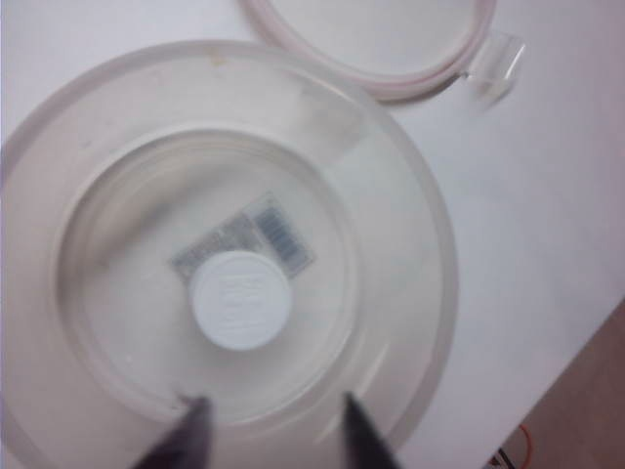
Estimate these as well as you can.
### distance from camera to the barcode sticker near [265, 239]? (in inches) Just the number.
8.3

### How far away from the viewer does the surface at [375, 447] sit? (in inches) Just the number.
3.1

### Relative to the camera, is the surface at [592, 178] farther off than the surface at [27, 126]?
Yes.

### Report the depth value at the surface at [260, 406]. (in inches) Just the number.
8.2

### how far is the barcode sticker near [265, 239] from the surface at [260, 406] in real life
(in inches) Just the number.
3.1

